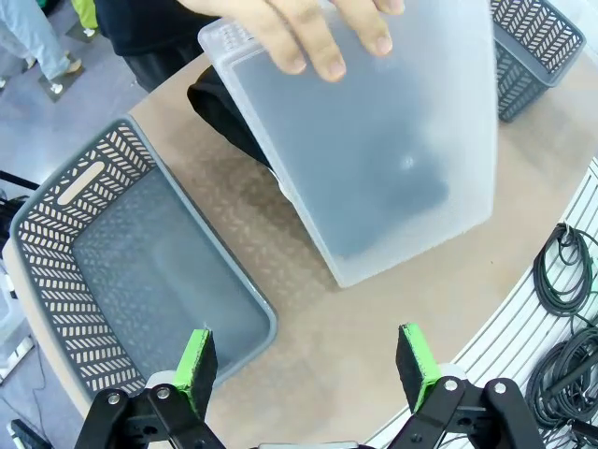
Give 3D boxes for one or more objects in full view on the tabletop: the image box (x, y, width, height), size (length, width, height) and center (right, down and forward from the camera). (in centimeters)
- gray plastic basket: [11, 118, 266, 280]; [30.9, 22.7, 11.4]; [-19.3, 6.2, 36.6] cm

